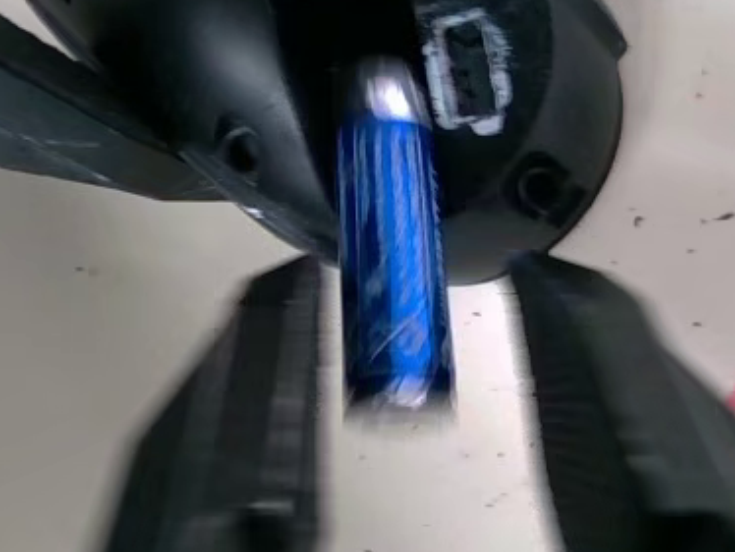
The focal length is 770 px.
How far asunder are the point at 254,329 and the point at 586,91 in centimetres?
6.0

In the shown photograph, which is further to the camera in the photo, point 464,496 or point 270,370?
point 464,496

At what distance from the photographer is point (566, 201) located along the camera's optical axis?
0.112m

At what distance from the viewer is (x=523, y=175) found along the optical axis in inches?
4.23

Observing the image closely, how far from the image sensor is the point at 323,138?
0.347 ft

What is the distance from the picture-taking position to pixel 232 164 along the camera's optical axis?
0.111m

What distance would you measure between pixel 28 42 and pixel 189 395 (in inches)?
2.58

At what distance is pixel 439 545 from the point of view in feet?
0.435

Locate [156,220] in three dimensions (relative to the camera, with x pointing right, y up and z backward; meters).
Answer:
(-0.040, 0.010, -0.142)

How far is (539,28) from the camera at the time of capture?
0.337ft

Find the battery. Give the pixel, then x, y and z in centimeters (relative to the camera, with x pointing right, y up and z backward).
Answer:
(392,254), at (0.3, 0.3, -9.4)

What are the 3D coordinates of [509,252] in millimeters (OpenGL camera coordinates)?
(21, 4, -116)

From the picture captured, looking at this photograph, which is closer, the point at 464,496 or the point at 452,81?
the point at 452,81

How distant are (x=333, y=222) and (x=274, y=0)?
0.104 ft

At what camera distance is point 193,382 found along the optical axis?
0.245 ft

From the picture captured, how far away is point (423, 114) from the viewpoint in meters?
0.104
